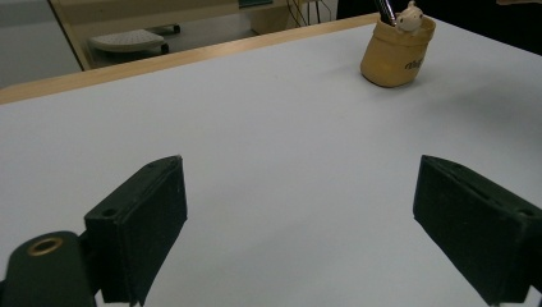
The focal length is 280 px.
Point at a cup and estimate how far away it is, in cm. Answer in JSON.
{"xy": [391, 60], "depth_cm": 35.9}
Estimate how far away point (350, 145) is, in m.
0.295
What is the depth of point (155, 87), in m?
0.370
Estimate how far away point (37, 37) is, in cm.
109.4
